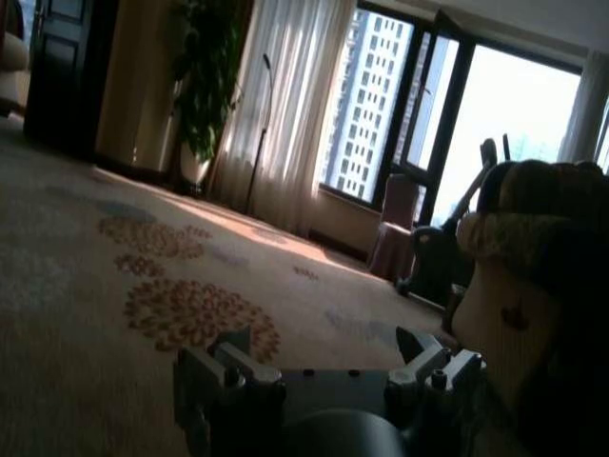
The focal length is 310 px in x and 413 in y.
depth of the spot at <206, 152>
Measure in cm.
325.7 centimeters
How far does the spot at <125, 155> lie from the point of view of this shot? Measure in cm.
310.8 centimeters
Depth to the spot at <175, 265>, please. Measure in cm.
149.9 centimeters
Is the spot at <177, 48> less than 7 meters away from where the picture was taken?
yes
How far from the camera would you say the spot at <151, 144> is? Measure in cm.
331.3 centimeters
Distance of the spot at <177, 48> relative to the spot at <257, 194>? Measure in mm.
1483 millimeters
